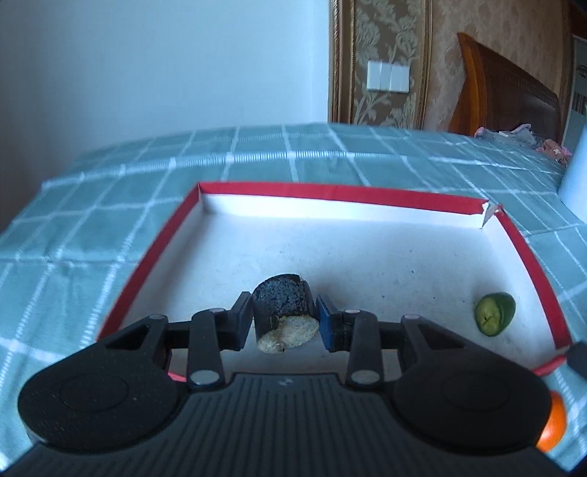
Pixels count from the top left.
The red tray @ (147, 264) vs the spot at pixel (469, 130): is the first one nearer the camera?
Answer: yes
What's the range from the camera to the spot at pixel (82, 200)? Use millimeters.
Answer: about 316 mm
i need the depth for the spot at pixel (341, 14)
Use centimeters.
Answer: about 55.3 cm
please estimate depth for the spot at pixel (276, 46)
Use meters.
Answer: about 0.637 m
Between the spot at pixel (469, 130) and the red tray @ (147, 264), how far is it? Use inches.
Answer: about 47.0 in
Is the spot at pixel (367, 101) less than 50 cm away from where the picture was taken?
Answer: no
